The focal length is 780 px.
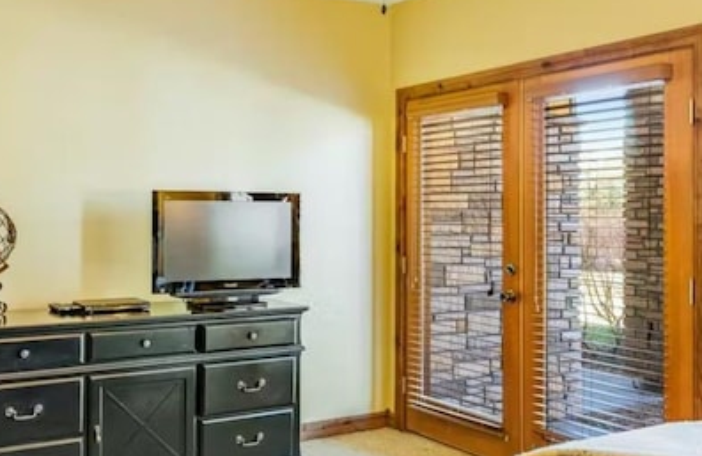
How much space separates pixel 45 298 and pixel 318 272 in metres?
1.66

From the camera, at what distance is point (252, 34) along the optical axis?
4531 mm

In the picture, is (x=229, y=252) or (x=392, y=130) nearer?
(x=229, y=252)

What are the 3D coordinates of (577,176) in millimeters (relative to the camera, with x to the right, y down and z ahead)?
(1097, -255, 3959)

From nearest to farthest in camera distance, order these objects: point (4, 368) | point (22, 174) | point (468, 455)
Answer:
point (4, 368) → point (22, 174) → point (468, 455)

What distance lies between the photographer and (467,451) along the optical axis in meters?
4.58

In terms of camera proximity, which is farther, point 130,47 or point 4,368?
point 130,47

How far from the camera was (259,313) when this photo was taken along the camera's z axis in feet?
12.9

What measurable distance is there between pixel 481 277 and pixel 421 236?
56cm

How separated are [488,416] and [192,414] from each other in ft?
5.57

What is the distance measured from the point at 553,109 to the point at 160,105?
207cm

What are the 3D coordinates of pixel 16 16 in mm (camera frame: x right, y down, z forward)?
(-1669, -1055, 3740)

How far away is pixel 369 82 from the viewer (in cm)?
503

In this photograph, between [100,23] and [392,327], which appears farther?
[392,327]

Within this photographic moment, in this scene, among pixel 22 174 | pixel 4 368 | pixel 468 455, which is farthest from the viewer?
pixel 468 455

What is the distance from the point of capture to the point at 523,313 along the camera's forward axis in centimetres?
423

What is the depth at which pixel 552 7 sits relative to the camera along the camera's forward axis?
13.4ft

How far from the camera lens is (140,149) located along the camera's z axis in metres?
4.12

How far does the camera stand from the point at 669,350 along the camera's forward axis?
11.8 ft

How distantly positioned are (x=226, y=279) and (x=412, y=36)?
204cm

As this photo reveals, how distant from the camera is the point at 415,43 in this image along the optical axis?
4950mm

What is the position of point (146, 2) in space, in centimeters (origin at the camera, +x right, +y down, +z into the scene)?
(-111, -123, 414)

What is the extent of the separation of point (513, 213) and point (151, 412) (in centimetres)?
213
